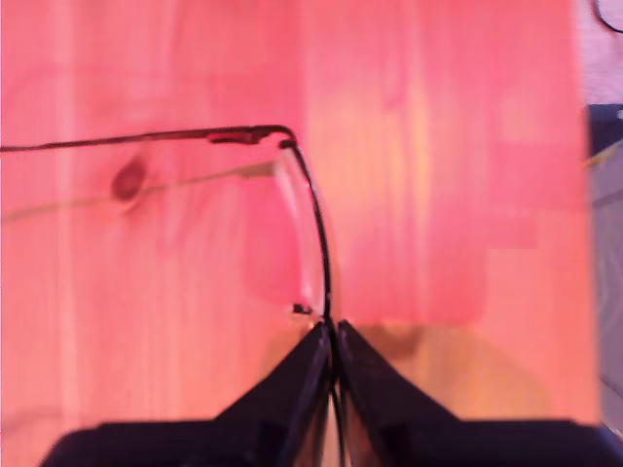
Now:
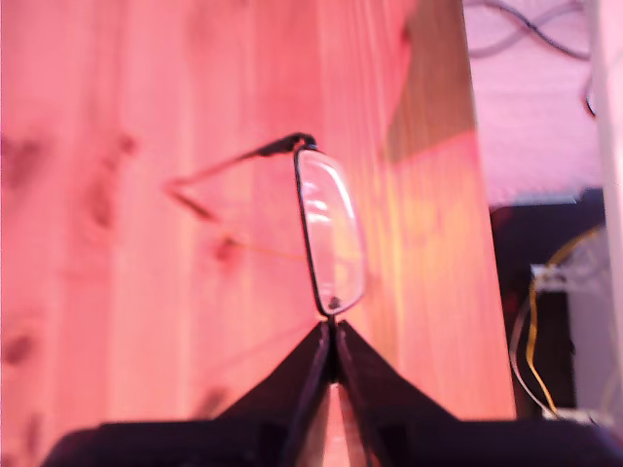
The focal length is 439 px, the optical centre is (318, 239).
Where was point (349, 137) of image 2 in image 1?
out of view
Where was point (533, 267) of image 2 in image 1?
hidden
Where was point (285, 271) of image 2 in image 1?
[233, 222]
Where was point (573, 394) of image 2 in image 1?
hidden
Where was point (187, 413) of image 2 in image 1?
hidden
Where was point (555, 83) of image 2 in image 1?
out of view
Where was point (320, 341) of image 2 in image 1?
on the gripper
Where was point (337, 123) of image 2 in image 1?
out of view
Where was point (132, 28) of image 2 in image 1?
out of view
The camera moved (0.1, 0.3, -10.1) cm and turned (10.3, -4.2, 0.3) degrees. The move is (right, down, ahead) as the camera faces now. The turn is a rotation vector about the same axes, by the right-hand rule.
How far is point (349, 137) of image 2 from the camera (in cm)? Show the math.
Same point in image 1: out of view, so can't triangulate
Depth by eye ≈ 25.9 cm
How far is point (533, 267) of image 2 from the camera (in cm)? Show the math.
Same point in image 1: hidden, so can't triangulate
Depth by eye ≈ 79.6 cm
